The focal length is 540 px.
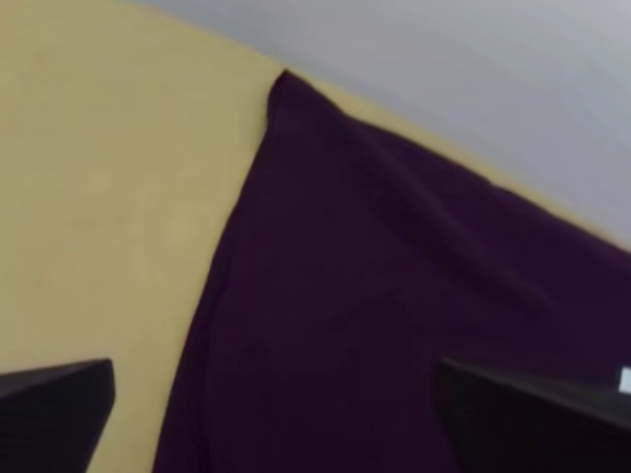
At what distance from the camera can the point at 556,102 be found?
54.4cm

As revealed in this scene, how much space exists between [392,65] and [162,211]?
334mm

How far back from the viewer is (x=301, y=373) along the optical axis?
305mm

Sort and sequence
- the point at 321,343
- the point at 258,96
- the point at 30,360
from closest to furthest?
1. the point at 30,360
2. the point at 321,343
3. the point at 258,96

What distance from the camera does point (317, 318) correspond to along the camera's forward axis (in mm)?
327

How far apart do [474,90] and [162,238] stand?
1.284 feet

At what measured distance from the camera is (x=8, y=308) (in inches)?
10.06

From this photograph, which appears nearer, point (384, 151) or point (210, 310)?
point (210, 310)

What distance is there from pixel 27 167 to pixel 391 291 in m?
0.248

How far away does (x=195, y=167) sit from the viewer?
13.75 inches

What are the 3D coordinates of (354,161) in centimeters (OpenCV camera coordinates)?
(2.9, -5.5, 39.3)

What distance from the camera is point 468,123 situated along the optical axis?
1.945 feet

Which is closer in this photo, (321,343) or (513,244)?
(321,343)

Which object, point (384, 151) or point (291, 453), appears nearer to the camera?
point (291, 453)

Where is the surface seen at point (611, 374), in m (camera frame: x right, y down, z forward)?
(0.252, 0.115, 0.401)

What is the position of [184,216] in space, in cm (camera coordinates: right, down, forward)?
(-8.0, -1.3, 32.7)

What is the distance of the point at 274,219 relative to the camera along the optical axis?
351 millimetres

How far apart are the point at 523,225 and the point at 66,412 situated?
42.0cm

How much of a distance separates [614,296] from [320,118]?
0.316m

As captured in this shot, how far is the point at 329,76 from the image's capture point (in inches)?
22.80

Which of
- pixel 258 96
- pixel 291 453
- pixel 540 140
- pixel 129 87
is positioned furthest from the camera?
pixel 540 140

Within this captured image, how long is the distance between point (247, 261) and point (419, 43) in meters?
0.329

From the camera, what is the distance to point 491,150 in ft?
2.016
